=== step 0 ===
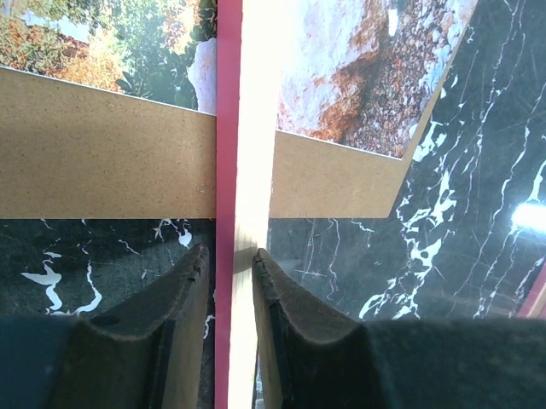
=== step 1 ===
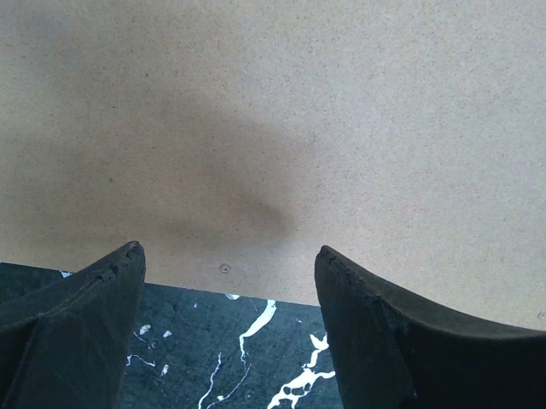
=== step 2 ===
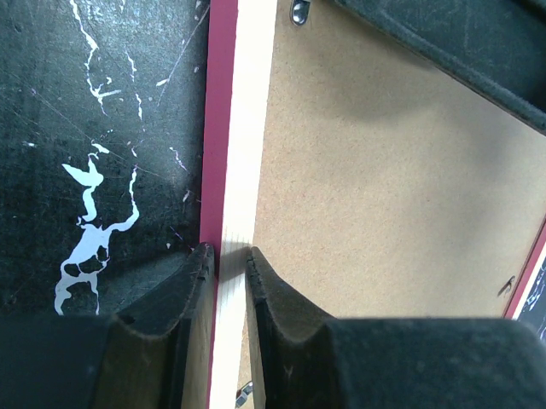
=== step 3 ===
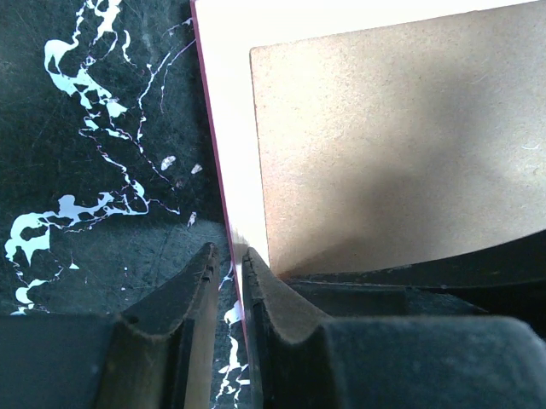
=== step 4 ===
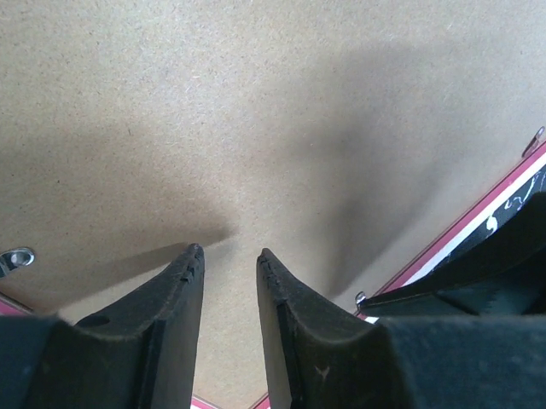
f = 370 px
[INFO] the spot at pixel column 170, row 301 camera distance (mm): 85
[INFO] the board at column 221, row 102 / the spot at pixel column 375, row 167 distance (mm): 99
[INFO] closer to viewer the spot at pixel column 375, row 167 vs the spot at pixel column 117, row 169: spot at pixel column 117, row 169
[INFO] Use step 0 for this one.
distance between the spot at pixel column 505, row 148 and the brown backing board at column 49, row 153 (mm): 253
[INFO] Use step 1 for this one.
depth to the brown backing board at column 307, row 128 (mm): 163
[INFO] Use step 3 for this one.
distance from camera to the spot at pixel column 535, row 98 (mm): 160
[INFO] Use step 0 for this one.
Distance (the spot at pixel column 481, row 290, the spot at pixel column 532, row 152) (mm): 120
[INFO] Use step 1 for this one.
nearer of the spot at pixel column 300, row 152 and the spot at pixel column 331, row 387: spot at pixel column 300, row 152
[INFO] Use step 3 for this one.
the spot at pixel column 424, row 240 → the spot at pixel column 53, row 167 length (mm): 166
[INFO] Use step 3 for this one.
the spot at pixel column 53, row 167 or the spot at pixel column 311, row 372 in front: spot at pixel column 311, row 372
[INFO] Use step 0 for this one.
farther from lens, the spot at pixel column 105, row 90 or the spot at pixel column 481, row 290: spot at pixel column 481, row 290
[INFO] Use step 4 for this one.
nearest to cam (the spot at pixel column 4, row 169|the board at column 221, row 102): spot at pixel column 4, row 169
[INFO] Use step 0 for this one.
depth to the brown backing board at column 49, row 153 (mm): 114
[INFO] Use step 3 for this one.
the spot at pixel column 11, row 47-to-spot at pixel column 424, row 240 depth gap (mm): 75
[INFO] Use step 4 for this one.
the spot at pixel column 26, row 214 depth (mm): 106
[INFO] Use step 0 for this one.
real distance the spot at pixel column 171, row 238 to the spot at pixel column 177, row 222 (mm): 8
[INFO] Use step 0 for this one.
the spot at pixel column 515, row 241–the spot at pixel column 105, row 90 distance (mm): 319
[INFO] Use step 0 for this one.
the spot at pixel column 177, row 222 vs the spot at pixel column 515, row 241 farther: spot at pixel column 515, row 241
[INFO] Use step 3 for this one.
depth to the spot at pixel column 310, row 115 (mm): 140
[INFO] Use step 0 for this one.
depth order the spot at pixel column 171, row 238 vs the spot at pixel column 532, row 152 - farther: spot at pixel column 532, row 152
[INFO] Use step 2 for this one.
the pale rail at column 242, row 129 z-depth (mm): 132
